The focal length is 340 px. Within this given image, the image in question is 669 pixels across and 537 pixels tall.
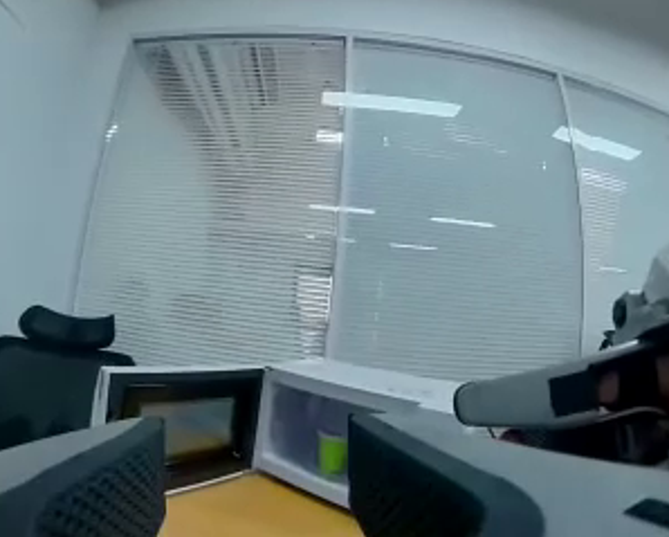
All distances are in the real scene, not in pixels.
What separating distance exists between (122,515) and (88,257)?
5.347 feet

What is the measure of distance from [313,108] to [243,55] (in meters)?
0.482

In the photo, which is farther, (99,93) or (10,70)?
(99,93)

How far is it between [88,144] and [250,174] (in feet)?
2.799

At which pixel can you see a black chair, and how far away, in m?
(23, 387), 0.829 m

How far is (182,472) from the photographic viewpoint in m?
0.587

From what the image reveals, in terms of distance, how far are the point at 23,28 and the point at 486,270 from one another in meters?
2.311

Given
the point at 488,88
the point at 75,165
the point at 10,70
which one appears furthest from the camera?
the point at 488,88

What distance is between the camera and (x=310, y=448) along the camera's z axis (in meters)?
0.752

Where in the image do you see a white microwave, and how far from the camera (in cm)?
[301,416], 77.6 cm

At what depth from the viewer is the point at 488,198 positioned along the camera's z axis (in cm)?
149.0

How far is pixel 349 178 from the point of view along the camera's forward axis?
1.433 metres

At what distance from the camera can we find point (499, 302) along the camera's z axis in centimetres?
144.2

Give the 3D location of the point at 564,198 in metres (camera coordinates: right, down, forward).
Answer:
(1.130, -0.320, 1.537)

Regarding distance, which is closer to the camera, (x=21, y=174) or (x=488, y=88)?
(x=21, y=174)

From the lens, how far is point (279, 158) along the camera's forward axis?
1.419 meters

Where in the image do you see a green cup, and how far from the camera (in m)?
[328, 454], 0.712 m

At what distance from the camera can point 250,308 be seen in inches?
52.71

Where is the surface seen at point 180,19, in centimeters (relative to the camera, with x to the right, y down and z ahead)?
(-77.6, -136.8, 143.0)

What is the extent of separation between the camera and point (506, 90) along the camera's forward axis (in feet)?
5.175
